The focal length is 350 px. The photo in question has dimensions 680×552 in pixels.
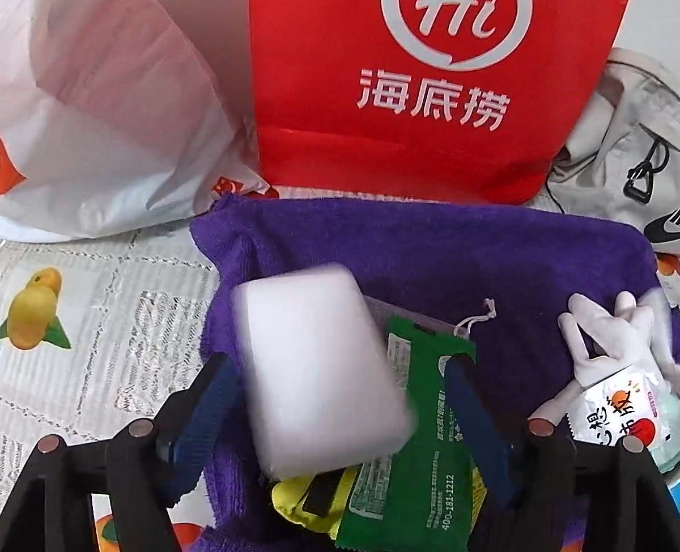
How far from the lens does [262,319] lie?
0.444ft

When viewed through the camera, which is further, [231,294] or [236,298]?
[231,294]

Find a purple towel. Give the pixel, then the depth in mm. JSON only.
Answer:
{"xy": [403, 259], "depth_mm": 214}

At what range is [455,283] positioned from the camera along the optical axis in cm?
21.7

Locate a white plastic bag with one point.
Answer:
(63, 72)

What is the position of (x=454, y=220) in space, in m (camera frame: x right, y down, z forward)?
(0.074, -0.035, 0.213)

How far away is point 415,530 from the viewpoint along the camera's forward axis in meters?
0.106

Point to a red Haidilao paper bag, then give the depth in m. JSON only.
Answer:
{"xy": [432, 44], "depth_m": 0.157}

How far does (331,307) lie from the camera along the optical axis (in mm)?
139

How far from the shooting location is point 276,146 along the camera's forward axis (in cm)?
22.8

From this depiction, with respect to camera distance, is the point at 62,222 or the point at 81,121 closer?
the point at 81,121

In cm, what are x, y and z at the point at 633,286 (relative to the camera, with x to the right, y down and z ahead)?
(25.9, 1.1, 22.7)

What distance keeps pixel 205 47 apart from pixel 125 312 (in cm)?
18.2

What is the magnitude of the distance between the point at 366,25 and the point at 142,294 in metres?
0.206

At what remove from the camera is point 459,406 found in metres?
0.098

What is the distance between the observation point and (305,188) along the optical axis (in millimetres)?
257

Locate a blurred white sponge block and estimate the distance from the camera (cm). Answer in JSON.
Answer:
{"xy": [324, 372], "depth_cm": 12.3}

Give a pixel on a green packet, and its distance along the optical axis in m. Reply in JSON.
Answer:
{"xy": [403, 486], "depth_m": 0.121}

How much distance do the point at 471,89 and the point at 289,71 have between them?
110 mm

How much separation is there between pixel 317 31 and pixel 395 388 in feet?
0.594

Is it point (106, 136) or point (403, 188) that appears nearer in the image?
point (106, 136)

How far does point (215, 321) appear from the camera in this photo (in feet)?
0.525
